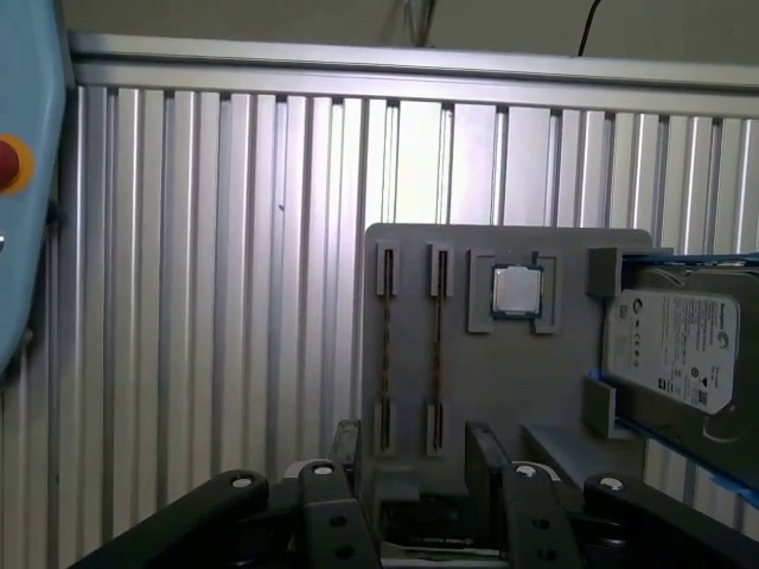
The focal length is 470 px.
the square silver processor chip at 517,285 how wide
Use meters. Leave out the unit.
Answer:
0.033
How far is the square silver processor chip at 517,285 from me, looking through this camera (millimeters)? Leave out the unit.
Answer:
321
